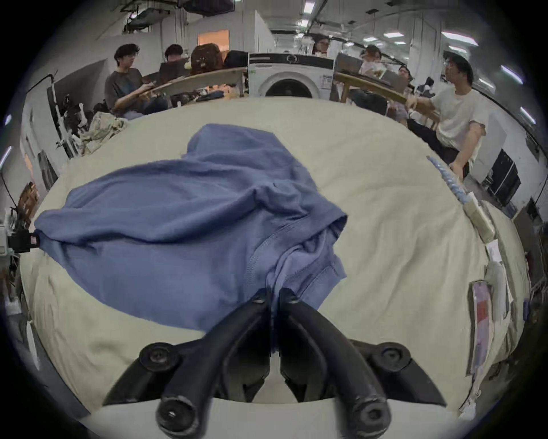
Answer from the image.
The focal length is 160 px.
depth of the surface at column 324, row 155: 26.4 centimeters.
depth of the surface at column 348, row 293: 13.0 centimeters.
the surface at column 235, row 161 depth (from camera): 21.0 centimeters.
the surface at column 219, row 280 distance to camera: 12.9 centimeters.
the surface at column 359, row 154 observed depth: 27.7 centimeters.
further back: the surface at column 203, row 176 or the surface at column 392, row 133: The surface at column 392, row 133.
